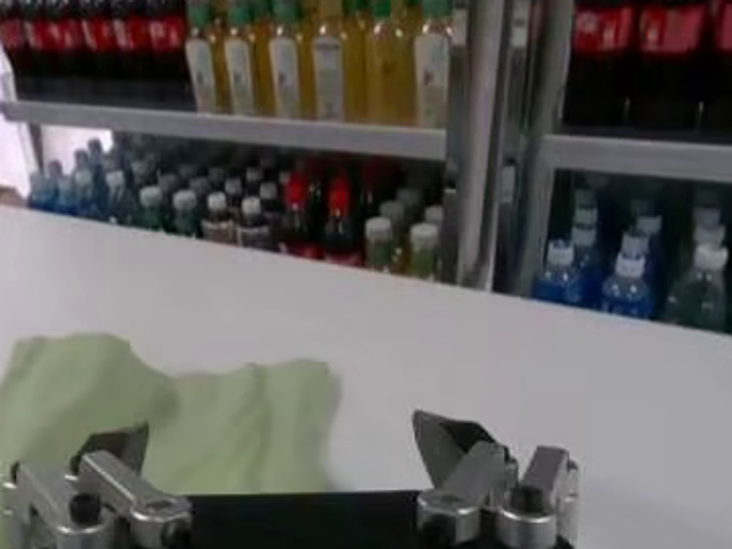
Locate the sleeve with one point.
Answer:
(155, 415)

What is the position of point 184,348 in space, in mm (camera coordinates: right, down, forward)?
(-96, 39, 346)

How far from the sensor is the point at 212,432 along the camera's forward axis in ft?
0.949

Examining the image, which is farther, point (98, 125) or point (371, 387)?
point (98, 125)

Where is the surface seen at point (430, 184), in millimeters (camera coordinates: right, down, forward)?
(99, -147, 1130)

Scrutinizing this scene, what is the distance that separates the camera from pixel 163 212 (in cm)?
117.4

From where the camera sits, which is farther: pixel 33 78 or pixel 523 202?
pixel 33 78

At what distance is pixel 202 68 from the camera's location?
39.65 inches

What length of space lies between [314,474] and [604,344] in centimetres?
16.1

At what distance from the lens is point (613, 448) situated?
0.283 m

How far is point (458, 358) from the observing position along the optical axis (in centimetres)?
33.6

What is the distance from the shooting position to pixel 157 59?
1044 mm

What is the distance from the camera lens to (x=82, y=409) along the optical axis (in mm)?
276

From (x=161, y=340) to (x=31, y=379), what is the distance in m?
0.079

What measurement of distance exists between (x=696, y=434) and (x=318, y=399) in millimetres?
155

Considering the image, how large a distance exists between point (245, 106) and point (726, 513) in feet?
2.885

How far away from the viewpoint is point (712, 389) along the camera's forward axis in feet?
1.031

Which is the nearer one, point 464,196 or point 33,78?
point 464,196
